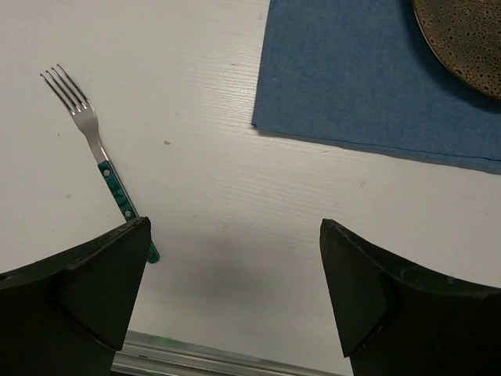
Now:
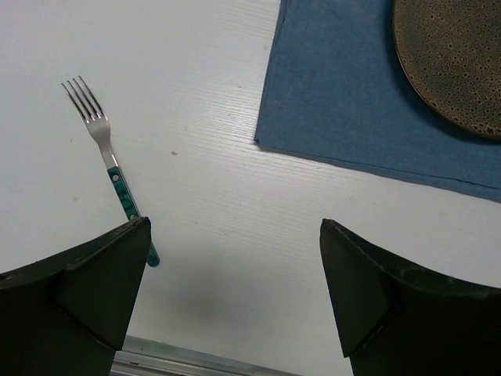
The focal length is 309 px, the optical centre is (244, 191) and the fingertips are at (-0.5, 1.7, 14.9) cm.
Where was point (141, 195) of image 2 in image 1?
[136, 189]
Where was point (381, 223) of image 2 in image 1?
[396, 210]
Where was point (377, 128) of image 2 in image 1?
[391, 103]
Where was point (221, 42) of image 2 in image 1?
[210, 14]
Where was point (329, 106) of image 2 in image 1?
[335, 81]
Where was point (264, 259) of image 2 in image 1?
[268, 252]
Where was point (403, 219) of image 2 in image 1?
[421, 205]
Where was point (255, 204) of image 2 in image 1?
[256, 194]
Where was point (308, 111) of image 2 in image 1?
[311, 88]
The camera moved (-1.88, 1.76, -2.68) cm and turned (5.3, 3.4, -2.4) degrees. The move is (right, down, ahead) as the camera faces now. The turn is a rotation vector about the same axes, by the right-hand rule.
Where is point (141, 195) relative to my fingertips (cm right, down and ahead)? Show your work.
In image 1: (136, 189)
Lens distortion: small
Without the rotation = (136, 189) rotated by (-5.3, -3.4, 2.4) degrees = (114, 213)
Disparity in x = 114 - 141 = -27 px
Pixels from centre = 114 - 244 = -130 px
Depth = (focal length × move right - pixels from centre × move ahead) / disparity = (309 × (-1.88) - (-130) × (-2.68)) / (-27) = (-580.92 - 348.4) / (-27) = -929.32 / (-27) = 34.4 cm
Right of the camera = (x - centre x) × depth / focal length = (141 - 244) × 34.4 / 309 = -11.5 cm
Down from the camera = (y - centre y) × depth / focal length = (195 - 191) × 34.4 / 309 = 0.4 cm
Offset = (right, down, depth) - fingertips = (-11.5, 0.4, 34.4) - (-0.5, 1.7, 14.9) = (-11.0, -1.3, 19.5) cm
Would closing now pinch that exact spot? no
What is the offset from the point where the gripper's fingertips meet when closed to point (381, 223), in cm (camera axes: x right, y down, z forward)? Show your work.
In image 1: (396, 210)
Lens distortion: small
Without the rotation = (396, 210) rotated by (-5.3, -3.4, 2.4) degrees = (374, 244)
Disparity in y = 244 - 223 = 21 px
Pixels from centre = 244 - 191 = 53 px
Depth = (focal length × move down - pixels from centre × move ahead) / disparity = (309 × 1.76 - 53 × (-2.68)) / 21 = (543.84 - (-142.04)) / 21 = 685.88 / 21 = 32.7 cm
Right of the camera ≈ 14.6 cm
Down from the camera ≈ 3.5 cm
Offset = (right, down, depth) - fingertips = (14.6, 3.5, 32.7) - (-0.5, 1.7, 14.9) = (15.1, 1.8, 17.8) cm
Would closing now pinch that exact spot? no
